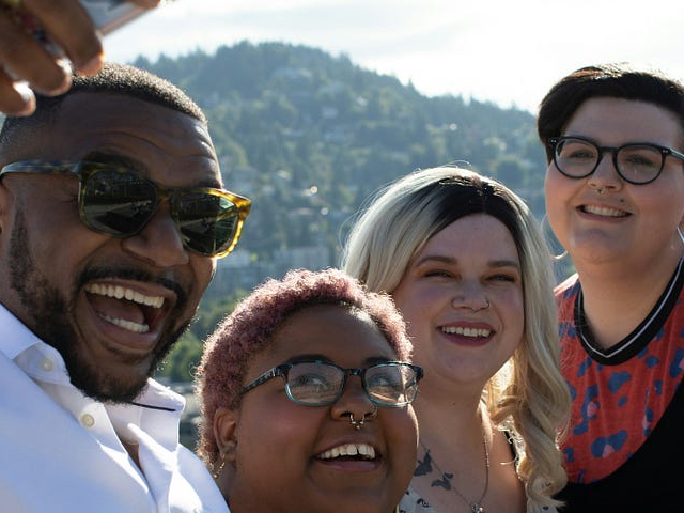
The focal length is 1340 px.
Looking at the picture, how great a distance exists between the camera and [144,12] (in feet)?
4.74

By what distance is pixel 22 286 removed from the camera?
2429mm

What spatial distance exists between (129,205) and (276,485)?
2.48ft

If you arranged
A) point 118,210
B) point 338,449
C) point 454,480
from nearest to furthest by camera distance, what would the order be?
point 118,210 < point 338,449 < point 454,480

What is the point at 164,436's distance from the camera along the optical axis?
8.85 ft

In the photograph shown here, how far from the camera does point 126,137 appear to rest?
2510 millimetres

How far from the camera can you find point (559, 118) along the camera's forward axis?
4.17 meters

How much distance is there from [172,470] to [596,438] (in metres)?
1.72

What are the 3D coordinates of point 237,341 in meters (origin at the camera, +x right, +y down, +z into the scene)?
(-0.23, 0.19, 3.02)

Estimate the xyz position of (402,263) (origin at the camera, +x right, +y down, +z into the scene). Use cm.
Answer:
(17, 2, 377)

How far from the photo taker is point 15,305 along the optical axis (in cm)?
243

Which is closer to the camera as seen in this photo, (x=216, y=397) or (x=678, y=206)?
(x=216, y=397)

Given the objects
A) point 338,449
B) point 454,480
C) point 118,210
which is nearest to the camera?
point 118,210

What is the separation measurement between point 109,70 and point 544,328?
177 centimetres

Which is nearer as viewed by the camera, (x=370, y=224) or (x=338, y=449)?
(x=338, y=449)

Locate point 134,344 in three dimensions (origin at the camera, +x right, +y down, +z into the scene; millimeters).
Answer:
(-379, 161, 2472)

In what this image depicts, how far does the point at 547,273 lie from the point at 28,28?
2.66m

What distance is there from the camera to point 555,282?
4.10 m

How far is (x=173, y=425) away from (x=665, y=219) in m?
1.88

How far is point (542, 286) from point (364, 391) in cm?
118

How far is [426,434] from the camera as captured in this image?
12.1 feet

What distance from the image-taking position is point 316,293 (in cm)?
305
